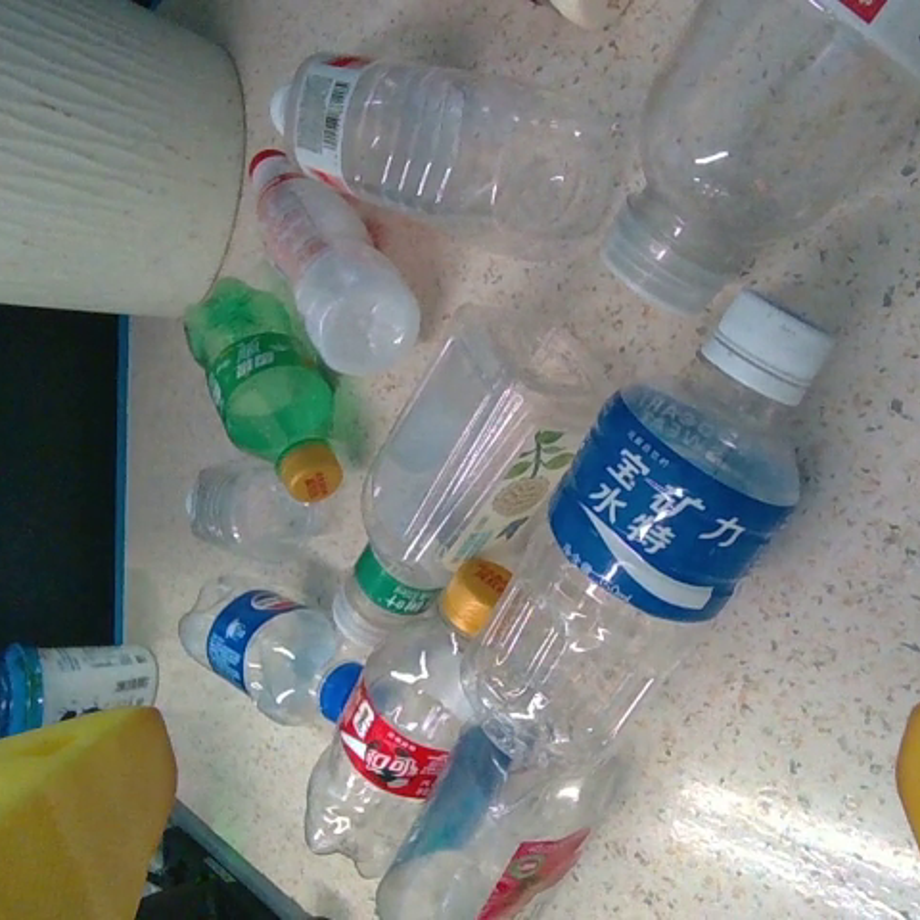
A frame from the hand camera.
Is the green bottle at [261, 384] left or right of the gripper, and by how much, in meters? Roughly 0.14 m to the left.
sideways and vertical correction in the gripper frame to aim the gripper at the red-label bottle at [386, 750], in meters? Move the gripper 0.06 m to the left and 0.16 m down.
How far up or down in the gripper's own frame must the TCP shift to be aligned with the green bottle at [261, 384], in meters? The up/down offset of the green bottle at [261, 384] from the tool axis, in the gripper's own frame, is 0.06 m down.
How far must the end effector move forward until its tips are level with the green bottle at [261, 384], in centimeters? I'd say 31 cm.
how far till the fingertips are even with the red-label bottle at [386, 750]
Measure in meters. I'd say 0.15 m.
